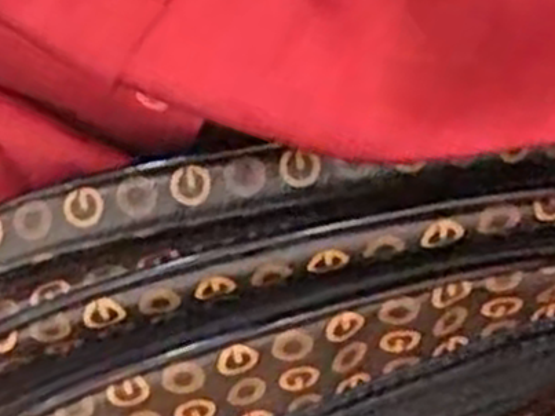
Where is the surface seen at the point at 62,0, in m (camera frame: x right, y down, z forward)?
(-0.052, -0.051, 0.261)

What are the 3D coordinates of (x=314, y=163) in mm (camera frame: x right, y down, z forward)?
(9, -11, 280)

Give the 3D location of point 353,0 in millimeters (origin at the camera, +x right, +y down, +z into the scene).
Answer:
(15, -43, 231)

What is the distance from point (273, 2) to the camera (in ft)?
0.791

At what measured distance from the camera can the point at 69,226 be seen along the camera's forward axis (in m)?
0.277

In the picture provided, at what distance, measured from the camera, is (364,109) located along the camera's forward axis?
23.5 cm

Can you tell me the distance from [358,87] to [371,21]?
0.046 ft

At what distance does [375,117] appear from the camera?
235 mm

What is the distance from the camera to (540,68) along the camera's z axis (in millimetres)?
233

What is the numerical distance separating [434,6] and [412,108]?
0.070 feet

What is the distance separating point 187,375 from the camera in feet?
0.852

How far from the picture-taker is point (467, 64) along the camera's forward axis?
0.763 feet

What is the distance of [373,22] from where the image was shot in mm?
231

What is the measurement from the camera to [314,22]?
0.237m

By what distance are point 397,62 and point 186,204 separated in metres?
0.073

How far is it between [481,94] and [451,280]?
0.180 feet
